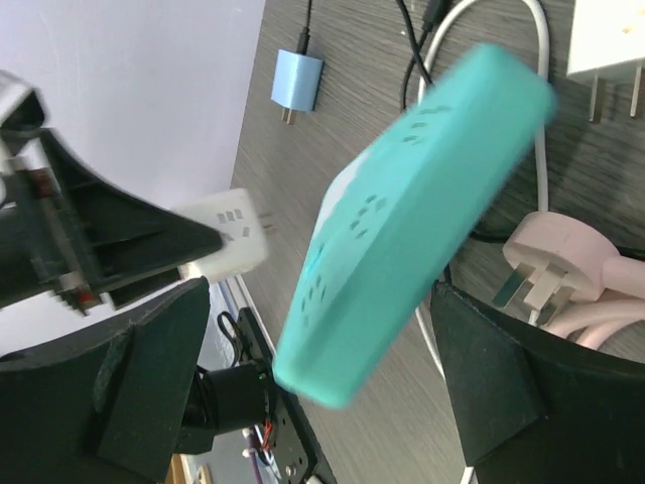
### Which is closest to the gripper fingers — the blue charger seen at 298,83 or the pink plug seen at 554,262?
the pink plug

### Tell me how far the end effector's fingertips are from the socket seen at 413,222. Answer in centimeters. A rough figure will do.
approximately 5 centimetres

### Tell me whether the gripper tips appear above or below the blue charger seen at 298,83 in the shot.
below

